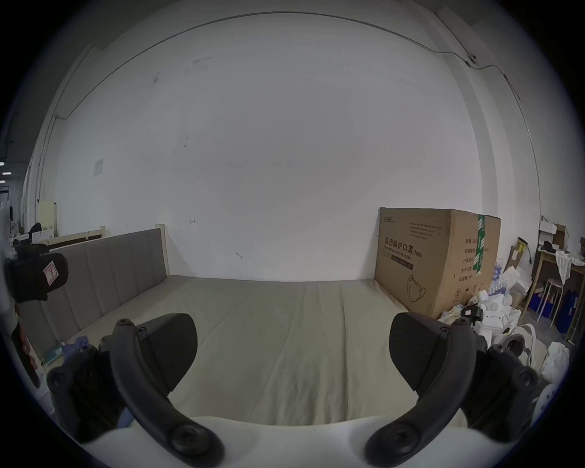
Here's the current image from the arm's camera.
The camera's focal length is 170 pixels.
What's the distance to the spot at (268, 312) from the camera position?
around 72.2 cm
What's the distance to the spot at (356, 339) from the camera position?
around 51.9 cm
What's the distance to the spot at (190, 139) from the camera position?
around 95.8 cm
